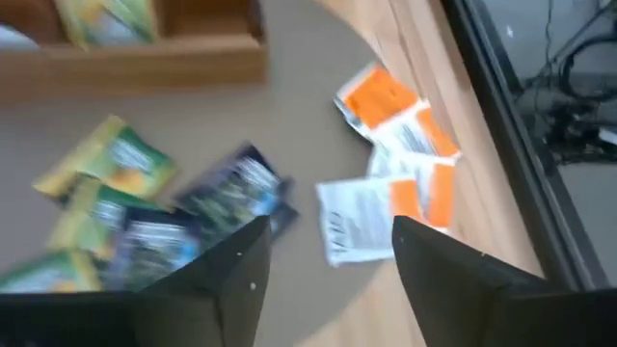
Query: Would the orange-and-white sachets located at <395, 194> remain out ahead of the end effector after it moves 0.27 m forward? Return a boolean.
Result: False
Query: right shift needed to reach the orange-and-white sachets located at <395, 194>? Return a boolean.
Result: True
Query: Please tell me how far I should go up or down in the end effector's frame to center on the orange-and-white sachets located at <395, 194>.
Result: 0.048 m down
